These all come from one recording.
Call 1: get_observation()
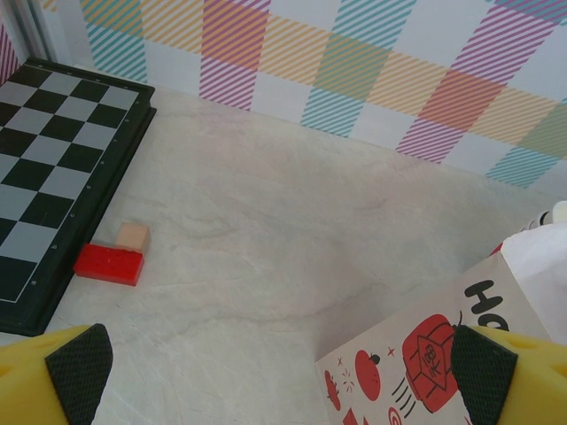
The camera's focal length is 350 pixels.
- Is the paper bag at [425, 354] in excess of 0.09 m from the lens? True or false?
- true
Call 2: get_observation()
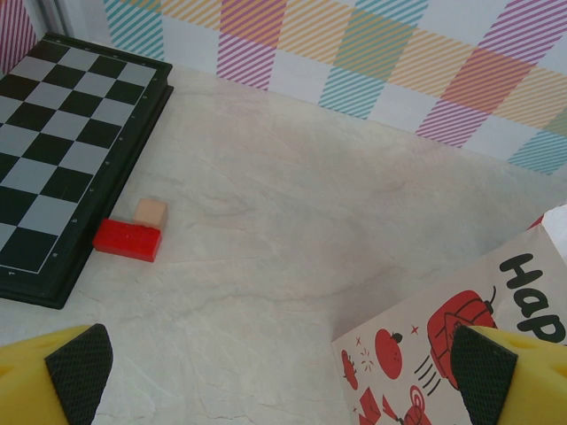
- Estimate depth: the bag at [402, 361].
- Around 0.255 m.
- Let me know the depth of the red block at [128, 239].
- Roughly 0.372 m.
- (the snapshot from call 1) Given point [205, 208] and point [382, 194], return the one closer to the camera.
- Should be point [205, 208].
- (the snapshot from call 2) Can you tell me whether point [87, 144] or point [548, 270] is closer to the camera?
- Looks like point [548, 270].
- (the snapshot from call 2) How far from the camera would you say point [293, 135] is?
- Roughly 0.538 m from the viewpoint.
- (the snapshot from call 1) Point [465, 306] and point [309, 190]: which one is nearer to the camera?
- That's point [465, 306].
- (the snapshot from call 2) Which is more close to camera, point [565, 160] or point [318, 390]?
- Point [318, 390] sits closer.
